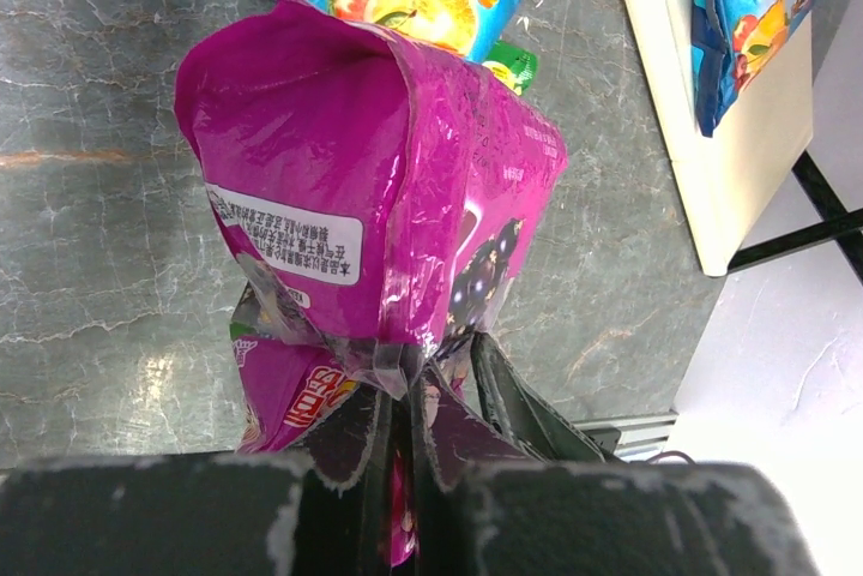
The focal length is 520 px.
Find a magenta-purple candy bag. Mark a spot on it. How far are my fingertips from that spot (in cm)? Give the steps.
Where the fingertips would meet: at (403, 354), depth: about 14.9 cm
Magenta-purple candy bag: at (381, 162), depth: about 10.2 cm
Forward = object depth - fingertip depth = 10.2 - 14.9 = -4.7 cm
Right of the fingertips: about -0.4 cm
Down from the fingertips: about -4.4 cm
Distance = sqrt(forward^2 + right^2 + down^2) = sqrt((-4.7)^2 + (-0.4)^2 + (-4.4)^2) = 6.5 cm
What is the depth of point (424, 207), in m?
0.106
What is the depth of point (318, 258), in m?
0.112
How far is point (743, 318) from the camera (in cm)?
77.9
